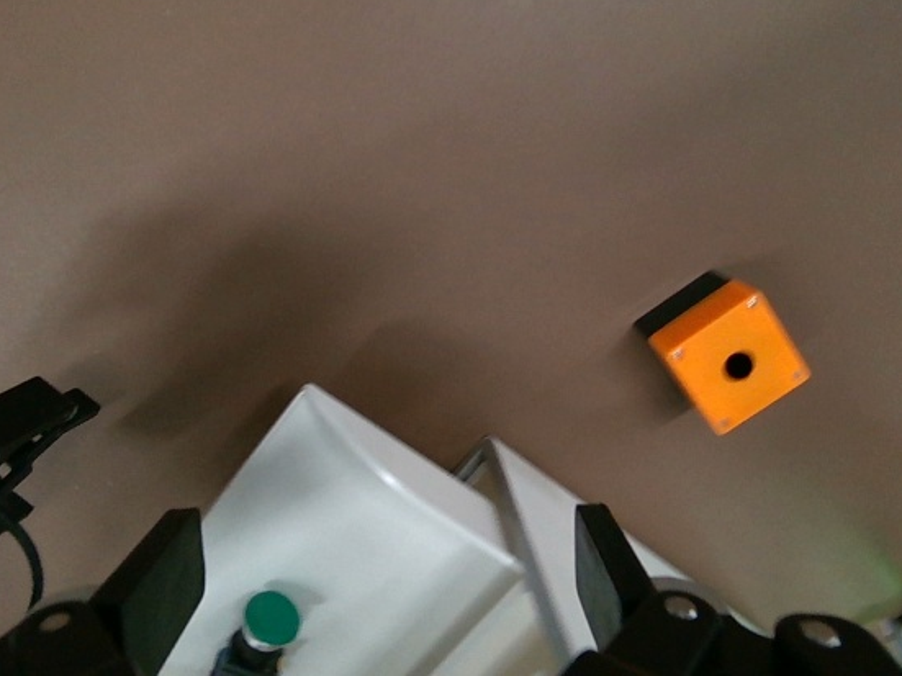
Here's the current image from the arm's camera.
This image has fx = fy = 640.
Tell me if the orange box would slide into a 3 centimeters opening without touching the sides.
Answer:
No
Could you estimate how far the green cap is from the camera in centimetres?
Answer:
40.8
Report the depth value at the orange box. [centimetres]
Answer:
41.5
